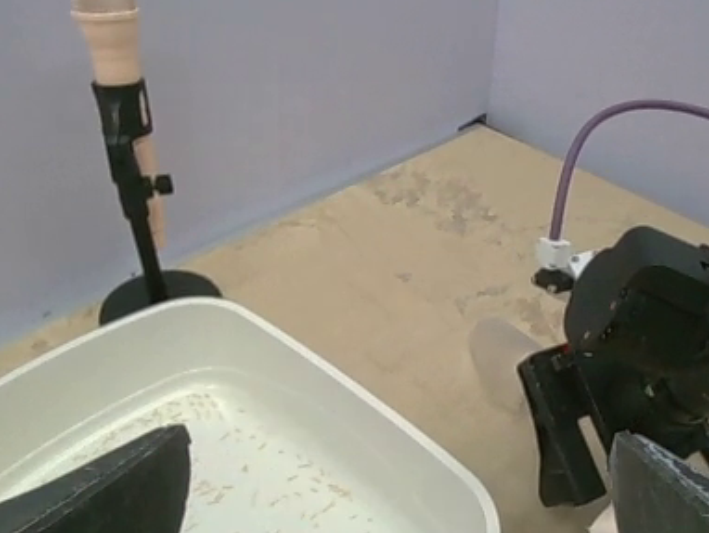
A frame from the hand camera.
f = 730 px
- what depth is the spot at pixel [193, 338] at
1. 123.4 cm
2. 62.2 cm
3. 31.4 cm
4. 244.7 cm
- 2
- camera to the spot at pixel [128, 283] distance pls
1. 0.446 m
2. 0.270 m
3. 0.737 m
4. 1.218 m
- 3
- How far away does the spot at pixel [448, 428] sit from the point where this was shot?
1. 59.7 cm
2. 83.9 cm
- 1
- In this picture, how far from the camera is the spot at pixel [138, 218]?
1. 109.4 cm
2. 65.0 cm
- 2
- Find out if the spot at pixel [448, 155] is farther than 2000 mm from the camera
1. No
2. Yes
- 1
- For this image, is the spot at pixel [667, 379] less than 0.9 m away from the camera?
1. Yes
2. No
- 1
